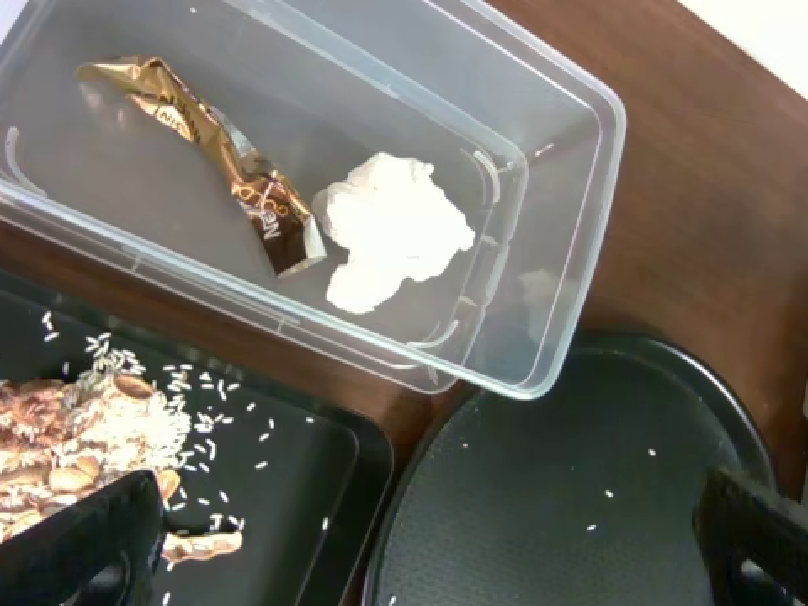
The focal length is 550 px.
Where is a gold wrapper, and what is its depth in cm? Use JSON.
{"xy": [142, 74], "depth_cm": 27.8}
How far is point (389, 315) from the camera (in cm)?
35.5
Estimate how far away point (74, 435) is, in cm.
27.3
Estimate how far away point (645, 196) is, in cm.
45.8
